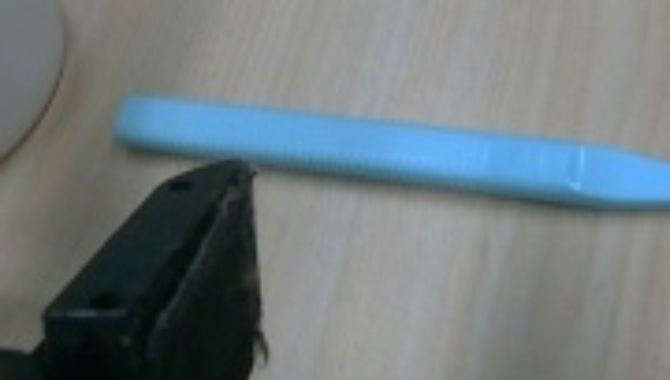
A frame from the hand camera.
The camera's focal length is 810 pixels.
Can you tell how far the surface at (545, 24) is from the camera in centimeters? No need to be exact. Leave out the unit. 18
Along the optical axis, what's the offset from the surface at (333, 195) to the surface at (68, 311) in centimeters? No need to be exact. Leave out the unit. -10
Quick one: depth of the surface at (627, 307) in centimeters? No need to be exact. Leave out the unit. 15
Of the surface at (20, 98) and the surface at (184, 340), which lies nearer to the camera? surface at (184, 340)
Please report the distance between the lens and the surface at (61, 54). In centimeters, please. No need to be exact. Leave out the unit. 20
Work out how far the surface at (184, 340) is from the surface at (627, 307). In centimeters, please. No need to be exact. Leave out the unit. 10
